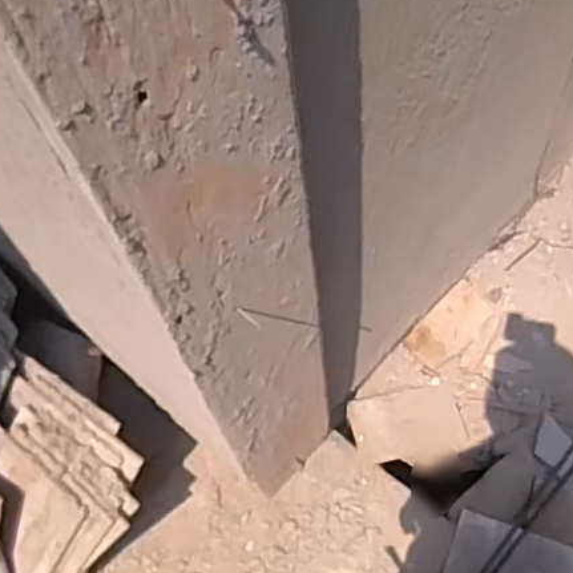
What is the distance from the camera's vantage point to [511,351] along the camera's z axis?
55.43 inches

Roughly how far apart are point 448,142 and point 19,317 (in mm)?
674

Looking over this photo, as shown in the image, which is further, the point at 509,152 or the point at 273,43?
the point at 509,152

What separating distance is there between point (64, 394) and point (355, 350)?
1.479 ft

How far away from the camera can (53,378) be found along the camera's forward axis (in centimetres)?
109.8

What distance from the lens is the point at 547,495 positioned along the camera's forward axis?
1239mm

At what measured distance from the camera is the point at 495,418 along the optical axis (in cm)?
134.3

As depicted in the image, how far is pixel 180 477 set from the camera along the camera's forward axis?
1259 millimetres

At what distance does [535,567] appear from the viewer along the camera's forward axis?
1174mm

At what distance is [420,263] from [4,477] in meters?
0.70

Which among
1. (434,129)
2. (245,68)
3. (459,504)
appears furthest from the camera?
(459,504)

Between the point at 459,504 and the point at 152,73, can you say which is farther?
the point at 459,504

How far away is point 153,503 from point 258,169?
810 mm

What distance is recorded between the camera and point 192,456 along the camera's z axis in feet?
4.11

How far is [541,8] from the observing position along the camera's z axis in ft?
3.19

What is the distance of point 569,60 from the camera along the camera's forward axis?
119.8 cm

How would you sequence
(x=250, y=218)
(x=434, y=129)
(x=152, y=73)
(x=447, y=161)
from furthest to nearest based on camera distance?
(x=447, y=161) > (x=434, y=129) > (x=250, y=218) > (x=152, y=73)

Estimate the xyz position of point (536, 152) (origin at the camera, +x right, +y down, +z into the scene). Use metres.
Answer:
(0.459, -0.245, 1.371)

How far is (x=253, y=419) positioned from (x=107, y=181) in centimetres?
52.0

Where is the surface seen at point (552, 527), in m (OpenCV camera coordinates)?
(0.457, 0.414, 1.214)

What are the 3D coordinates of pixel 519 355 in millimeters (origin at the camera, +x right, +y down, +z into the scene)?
(449, 132, 1404)

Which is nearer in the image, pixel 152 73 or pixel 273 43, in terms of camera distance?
pixel 152 73

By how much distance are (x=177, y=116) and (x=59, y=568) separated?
2.758 feet
